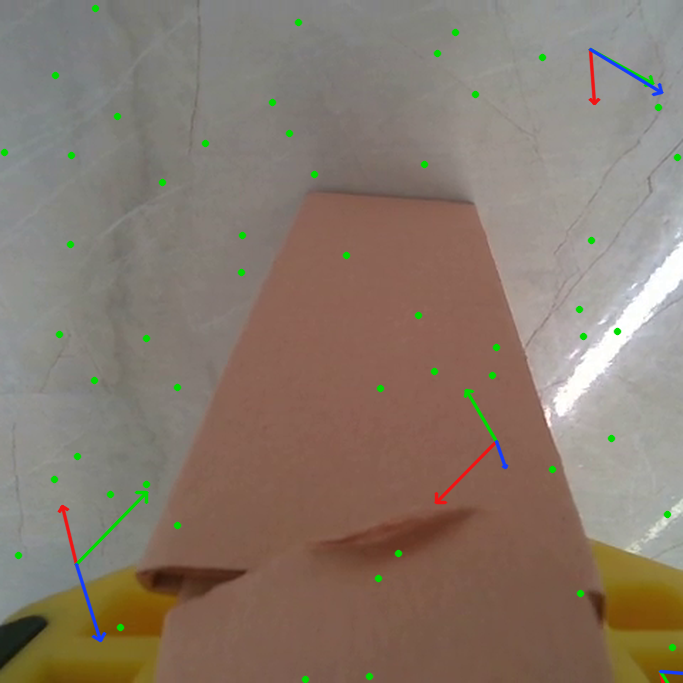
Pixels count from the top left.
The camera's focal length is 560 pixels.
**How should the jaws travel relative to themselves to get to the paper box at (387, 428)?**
1 mm to the left, 33 mm up and 11 mm back in the gripper frame.

